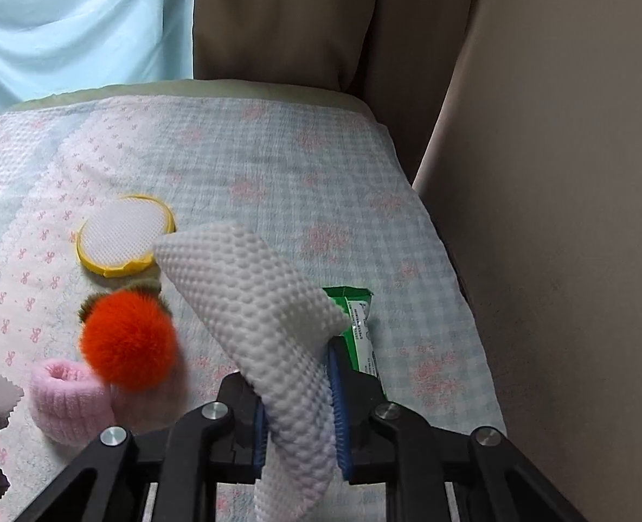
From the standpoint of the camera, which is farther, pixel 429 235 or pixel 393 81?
pixel 393 81

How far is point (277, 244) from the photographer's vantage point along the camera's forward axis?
32.2 cm

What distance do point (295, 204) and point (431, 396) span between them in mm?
241

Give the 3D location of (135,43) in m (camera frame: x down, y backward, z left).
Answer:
(-0.613, -0.671, 0.503)

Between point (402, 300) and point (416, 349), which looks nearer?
point (416, 349)

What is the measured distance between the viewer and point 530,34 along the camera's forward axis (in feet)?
1.117

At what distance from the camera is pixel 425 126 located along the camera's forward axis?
2.202 ft

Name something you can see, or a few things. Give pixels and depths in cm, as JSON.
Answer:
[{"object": "pink fuzzy roll", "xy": [69, 400], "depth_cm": 15.2}, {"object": "orange fluffy ball", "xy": [129, 345], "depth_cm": 17.8}, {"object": "white bumpy cloth", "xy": [264, 326], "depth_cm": 9.0}]

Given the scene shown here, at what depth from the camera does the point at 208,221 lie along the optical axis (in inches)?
13.00

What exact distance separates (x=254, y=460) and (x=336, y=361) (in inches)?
1.67

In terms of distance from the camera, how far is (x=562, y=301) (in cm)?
33.3

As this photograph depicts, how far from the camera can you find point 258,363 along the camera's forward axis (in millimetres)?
85

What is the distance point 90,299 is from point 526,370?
50.3 cm

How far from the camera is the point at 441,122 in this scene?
641 mm

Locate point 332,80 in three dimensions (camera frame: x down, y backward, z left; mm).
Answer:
(-388, -639, -30)

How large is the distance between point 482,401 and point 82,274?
38.2cm

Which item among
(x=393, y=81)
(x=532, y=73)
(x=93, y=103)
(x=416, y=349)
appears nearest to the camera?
(x=416, y=349)

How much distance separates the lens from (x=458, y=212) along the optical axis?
1.934ft
